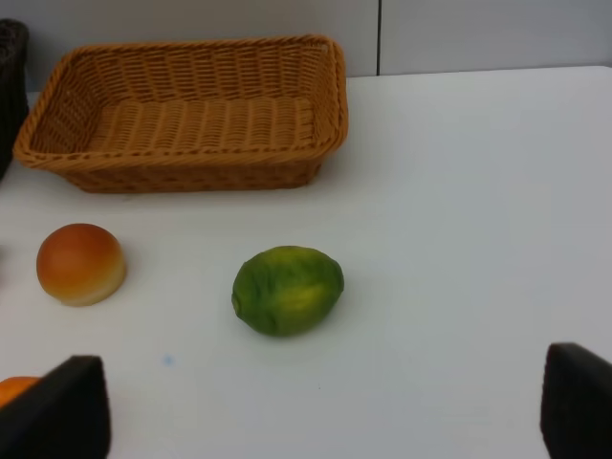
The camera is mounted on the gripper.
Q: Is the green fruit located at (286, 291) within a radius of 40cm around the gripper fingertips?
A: Yes.
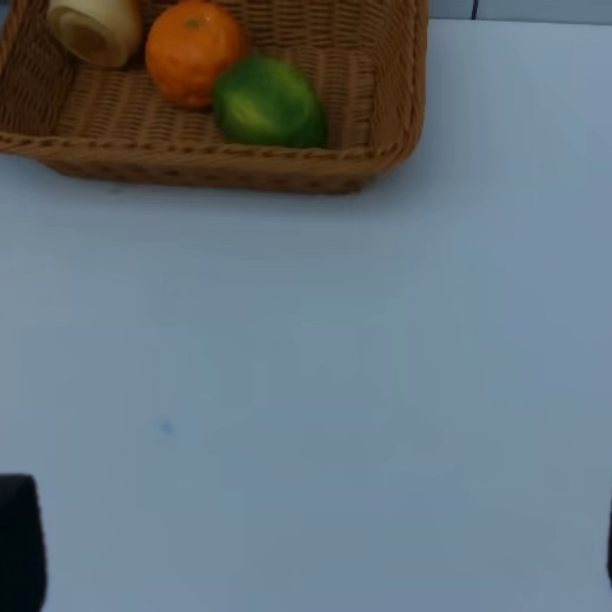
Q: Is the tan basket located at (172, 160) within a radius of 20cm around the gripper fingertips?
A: No.
